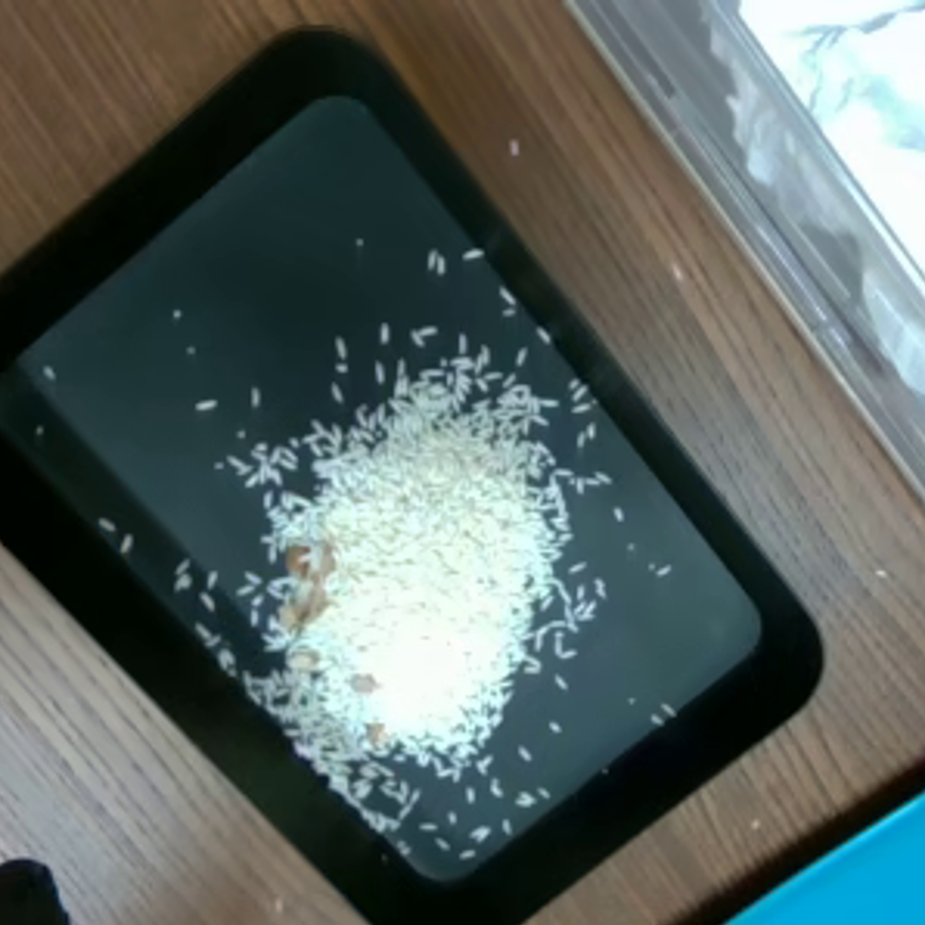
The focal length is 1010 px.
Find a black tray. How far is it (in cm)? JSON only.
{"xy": [249, 249], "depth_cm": 34.1}
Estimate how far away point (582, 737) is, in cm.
38.7
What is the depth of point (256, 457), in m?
0.356
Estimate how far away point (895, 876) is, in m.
0.409
